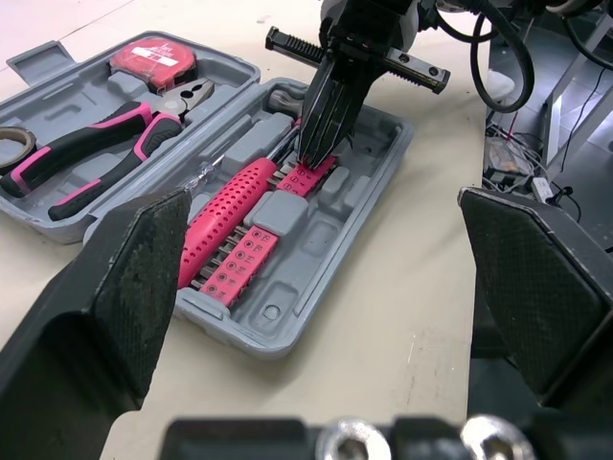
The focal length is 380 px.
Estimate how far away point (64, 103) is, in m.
0.27
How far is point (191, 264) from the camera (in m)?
0.19
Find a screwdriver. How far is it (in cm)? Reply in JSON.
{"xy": [243, 191], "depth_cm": 22.6}
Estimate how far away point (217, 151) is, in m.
0.25
